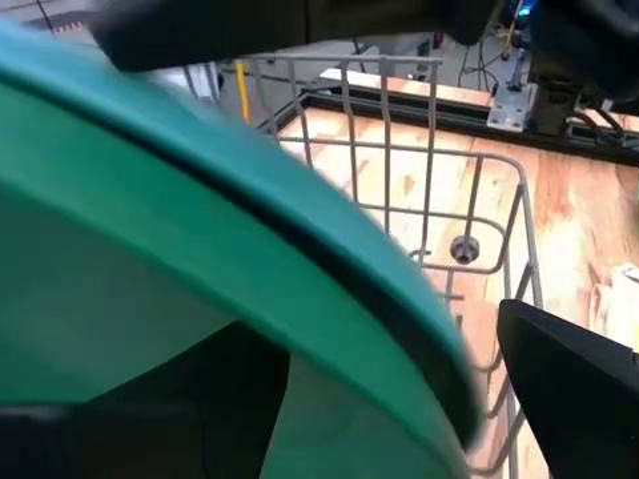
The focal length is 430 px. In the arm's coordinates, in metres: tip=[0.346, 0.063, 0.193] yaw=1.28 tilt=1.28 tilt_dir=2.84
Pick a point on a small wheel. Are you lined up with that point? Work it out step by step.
Small wheel: pixel (467, 244)
Spot straight below the gripper: below the picture
Error right in the picture ≈ 0.094 m
Error up in the picture ≈ 0.251 m
Picture right, in the arm's axes = (cos(yaw), sin(yaw)) = (cos(1.28), sin(1.28)) = (0.287, 0.958)
Picture up, in the arm's axes = (-sin(yaw), cos(yaw)) = (-0.958, 0.287)
Move = error right · picture right + error up · picture up = 0.094 · (0.287, 0.958) + 0.251 · (-0.958, 0.287) = (-0.213, 0.162) m
New position = tip + move = (0.346, 0.063) + (-0.213, 0.162) = (0.133, 0.225) m
Distance to move = √((-0.213)² + 0.162²) = 0.268 m
Lined up (within 0.02 m)? 0.268 ≥ 0.02, so no
